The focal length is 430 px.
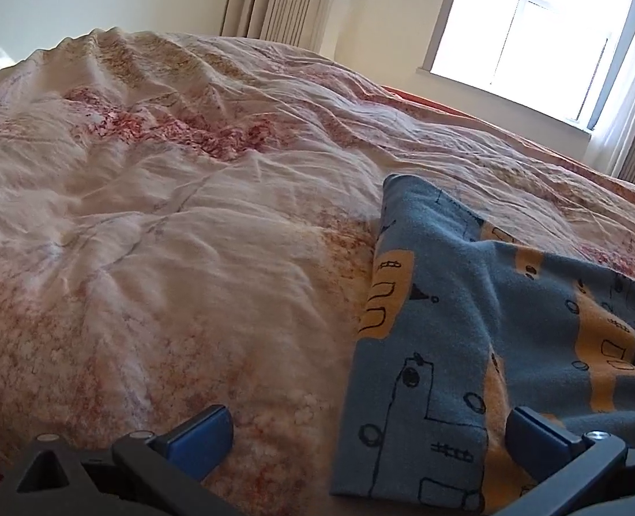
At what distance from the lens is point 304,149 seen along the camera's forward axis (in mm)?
367

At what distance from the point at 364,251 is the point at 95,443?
16.8cm

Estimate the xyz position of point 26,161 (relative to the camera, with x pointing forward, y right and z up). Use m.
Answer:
(0.255, -0.214, 0.076)

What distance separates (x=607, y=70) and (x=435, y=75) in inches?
60.95

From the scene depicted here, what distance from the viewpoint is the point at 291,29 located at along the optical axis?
2392 mm

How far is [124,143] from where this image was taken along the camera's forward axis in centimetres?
32.1

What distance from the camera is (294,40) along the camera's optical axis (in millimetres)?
2419

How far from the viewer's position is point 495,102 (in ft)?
8.178

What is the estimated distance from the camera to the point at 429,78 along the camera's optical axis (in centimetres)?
251.3

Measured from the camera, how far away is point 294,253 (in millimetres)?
215

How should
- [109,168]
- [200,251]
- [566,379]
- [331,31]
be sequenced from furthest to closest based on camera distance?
[331,31]
[109,168]
[200,251]
[566,379]

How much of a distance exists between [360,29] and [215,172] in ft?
8.509

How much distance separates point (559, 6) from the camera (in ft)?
8.494

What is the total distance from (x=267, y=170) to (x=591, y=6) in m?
3.700

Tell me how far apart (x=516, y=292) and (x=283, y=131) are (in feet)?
0.884

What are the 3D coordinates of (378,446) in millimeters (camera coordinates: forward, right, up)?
(137, 20, -65)

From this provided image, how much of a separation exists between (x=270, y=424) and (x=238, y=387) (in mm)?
19

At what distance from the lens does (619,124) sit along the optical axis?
2.191m

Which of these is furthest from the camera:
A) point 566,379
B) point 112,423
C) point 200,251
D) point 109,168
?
point 109,168

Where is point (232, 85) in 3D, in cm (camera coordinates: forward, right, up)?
(45.8, -10.1, 19.8)

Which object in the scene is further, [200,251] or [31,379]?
[200,251]

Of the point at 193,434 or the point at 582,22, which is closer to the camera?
the point at 193,434

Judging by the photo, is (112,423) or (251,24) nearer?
(112,423)
